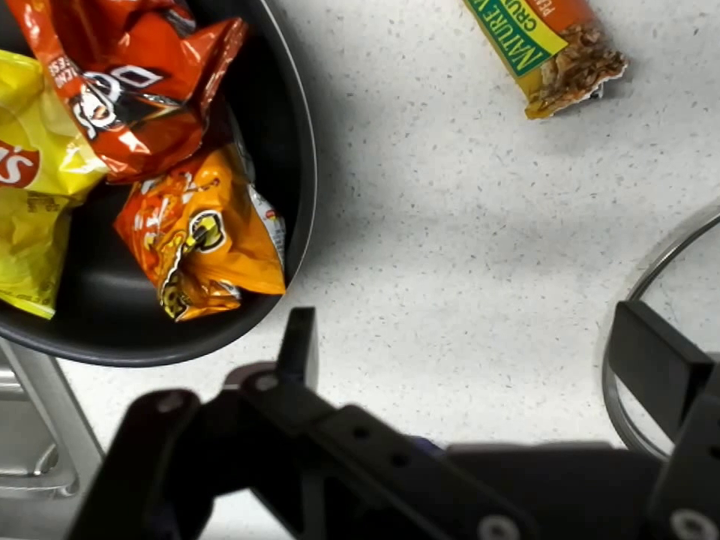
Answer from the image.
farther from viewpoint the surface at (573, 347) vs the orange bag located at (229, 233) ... the surface at (573, 347)
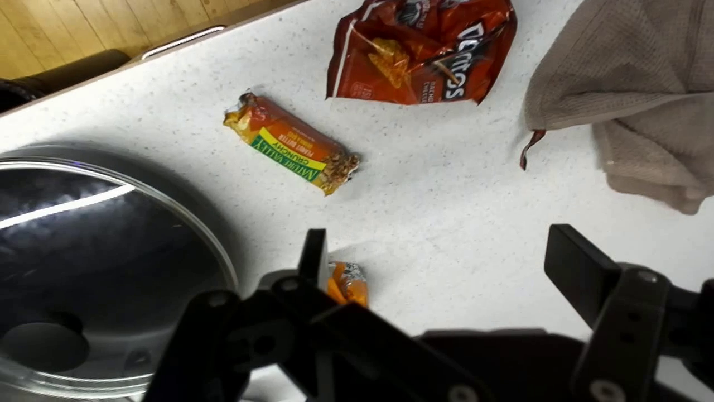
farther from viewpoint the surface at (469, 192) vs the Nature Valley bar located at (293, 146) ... the surface at (469, 192)
